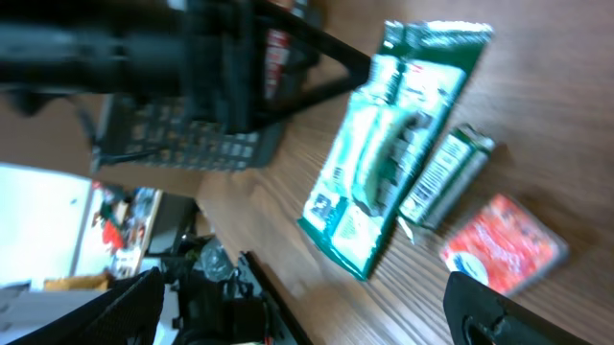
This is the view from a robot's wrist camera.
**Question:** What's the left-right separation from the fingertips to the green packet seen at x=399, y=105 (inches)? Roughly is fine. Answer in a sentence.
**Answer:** I'd say 4 in to the right.

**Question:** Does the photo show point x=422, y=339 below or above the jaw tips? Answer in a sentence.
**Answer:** In the photo, point x=422, y=339 is below the jaw tips.

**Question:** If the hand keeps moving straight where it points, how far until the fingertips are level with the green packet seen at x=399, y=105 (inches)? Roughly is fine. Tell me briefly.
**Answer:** Roughly 11 in ahead of the tips.

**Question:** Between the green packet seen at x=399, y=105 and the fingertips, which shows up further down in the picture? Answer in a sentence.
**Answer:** In the picture, the fingertips appear further down.

